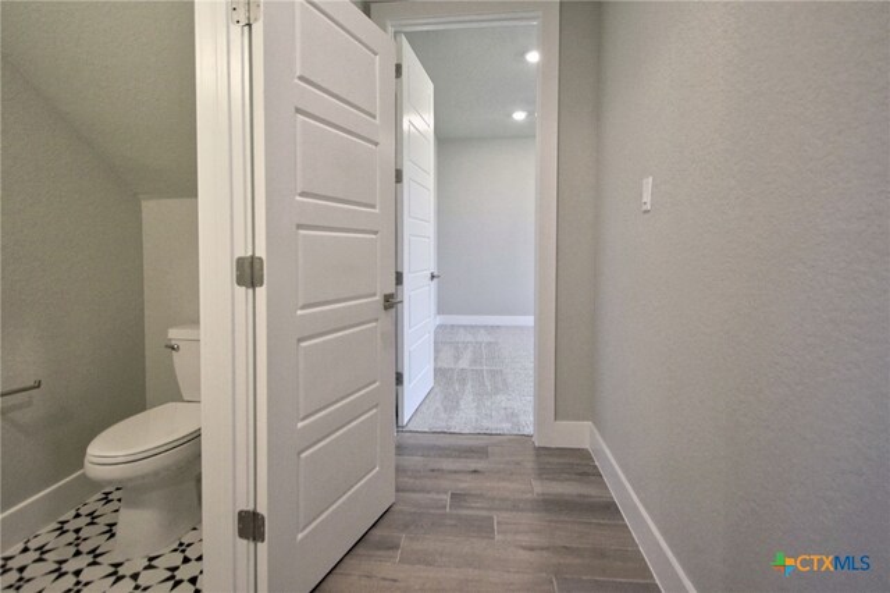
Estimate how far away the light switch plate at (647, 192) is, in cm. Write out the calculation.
Endpoints: (647, 177), (646, 212)
True span ≈ 12.7 cm
Apparent span = sqrt((647 - 646)^2 + (212 - 177)^2) = 35 px
Focal length ≈ 450 px
Depth = focal length * true span / apparent span = 450 * 12.7 / 35 = 163.3 cm
